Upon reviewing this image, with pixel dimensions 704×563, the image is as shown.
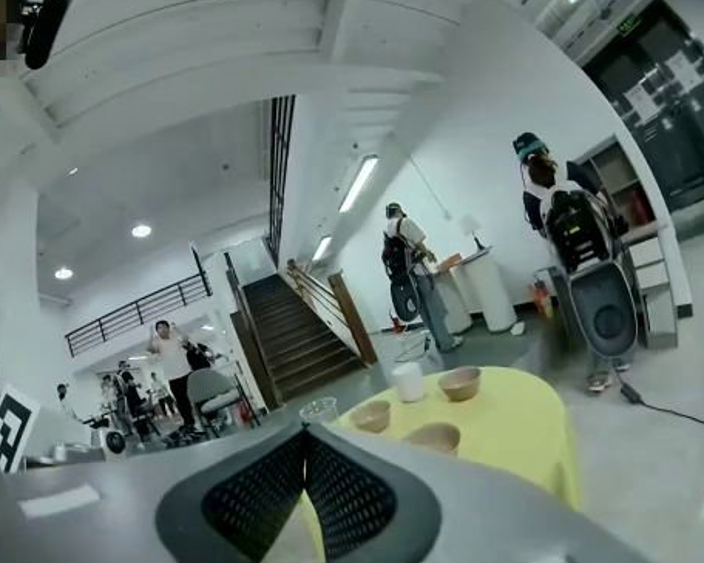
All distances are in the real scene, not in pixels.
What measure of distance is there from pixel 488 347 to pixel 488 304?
406 mm

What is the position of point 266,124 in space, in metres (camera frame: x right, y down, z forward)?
(-1.725, -3.502, 4.458)

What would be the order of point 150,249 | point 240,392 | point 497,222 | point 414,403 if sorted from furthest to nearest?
point 150,249
point 497,222
point 240,392
point 414,403

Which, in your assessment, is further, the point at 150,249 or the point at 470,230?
the point at 150,249

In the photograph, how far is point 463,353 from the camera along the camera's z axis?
1913mm

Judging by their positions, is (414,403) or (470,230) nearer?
(414,403)

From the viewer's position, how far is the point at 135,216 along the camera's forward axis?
4.376 metres

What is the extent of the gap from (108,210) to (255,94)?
5532 millimetres

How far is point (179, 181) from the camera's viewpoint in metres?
4.501

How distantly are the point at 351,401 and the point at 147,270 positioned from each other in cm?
678.2

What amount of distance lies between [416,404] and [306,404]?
1919mm

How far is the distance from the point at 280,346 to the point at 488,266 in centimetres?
294.6

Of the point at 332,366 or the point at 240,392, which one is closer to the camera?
the point at 240,392

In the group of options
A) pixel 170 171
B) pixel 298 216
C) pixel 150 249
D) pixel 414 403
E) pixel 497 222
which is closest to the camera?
pixel 414 403

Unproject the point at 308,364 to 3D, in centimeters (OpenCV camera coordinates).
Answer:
(-56.6, 110.3, 291.7)

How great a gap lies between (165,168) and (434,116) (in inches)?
205.42

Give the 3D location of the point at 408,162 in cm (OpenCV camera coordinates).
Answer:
(71.2, -145.0, 277.5)

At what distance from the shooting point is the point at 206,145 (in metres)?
4.136

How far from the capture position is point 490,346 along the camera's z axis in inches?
70.93

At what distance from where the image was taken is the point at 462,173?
2.236m

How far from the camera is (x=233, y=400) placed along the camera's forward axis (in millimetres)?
1742

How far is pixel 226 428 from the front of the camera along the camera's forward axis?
208.4 cm

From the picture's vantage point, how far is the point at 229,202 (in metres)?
5.959
